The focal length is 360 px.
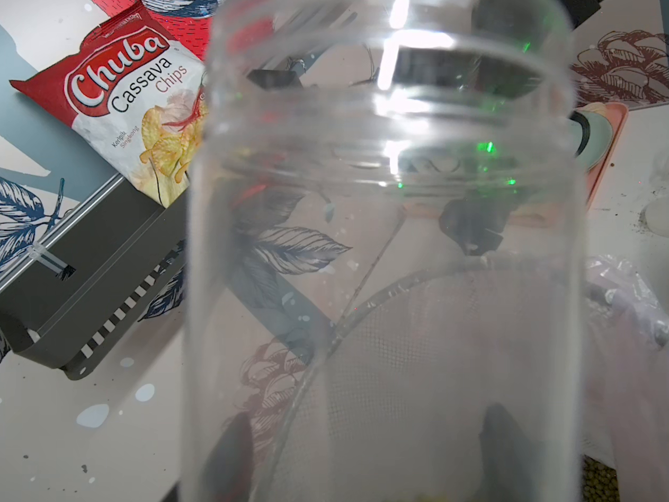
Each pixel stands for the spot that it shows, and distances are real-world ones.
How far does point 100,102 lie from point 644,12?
0.802m

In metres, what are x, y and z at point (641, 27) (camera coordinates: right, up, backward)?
(0.510, 0.347, -0.533)

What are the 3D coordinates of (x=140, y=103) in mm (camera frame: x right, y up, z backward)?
(-230, 166, -432)

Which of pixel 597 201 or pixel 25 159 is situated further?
pixel 597 201

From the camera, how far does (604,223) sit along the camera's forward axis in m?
0.474

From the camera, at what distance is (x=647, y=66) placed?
1.862 ft

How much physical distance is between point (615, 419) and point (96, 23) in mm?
667

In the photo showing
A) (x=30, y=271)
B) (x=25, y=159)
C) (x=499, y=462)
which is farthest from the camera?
(x=25, y=159)

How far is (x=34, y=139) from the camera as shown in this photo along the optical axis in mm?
458

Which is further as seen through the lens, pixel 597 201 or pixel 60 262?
pixel 597 201

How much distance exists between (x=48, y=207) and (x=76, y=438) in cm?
28.2

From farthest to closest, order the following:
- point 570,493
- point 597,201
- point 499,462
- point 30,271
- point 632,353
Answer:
point 597,201
point 30,271
point 570,493
point 632,353
point 499,462

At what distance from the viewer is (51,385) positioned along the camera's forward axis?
1.601 feet

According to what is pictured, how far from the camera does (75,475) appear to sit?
510 mm

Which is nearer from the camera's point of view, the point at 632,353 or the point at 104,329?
the point at 632,353

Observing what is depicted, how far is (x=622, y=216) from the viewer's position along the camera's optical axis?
46.5cm

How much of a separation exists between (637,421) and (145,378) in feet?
1.874

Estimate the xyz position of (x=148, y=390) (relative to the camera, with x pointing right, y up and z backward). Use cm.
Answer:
(-26.7, -18.6, -55.3)

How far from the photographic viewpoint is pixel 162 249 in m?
0.389

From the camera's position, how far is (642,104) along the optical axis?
61.3cm

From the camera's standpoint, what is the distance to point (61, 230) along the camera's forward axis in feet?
1.413

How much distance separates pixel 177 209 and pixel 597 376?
38.2 centimetres
